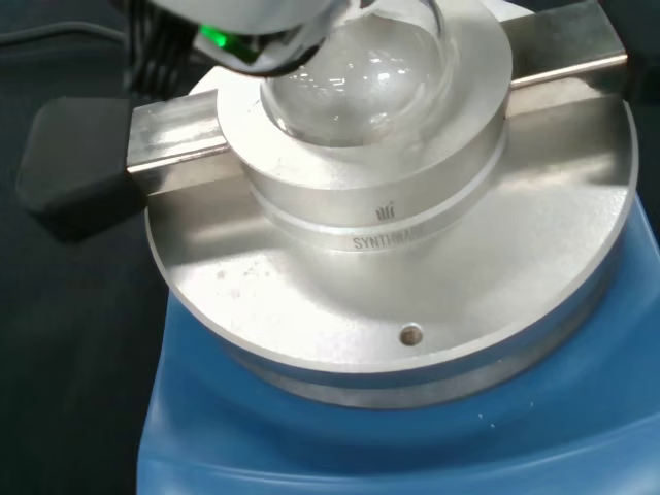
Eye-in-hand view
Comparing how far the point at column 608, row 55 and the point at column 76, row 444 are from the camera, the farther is the point at column 76, row 444.
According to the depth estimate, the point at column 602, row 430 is 15.8cm from the camera.
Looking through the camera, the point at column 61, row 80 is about 37.4cm away.
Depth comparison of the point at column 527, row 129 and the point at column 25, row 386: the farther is the point at column 25, row 386.
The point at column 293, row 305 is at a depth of 16.2cm.
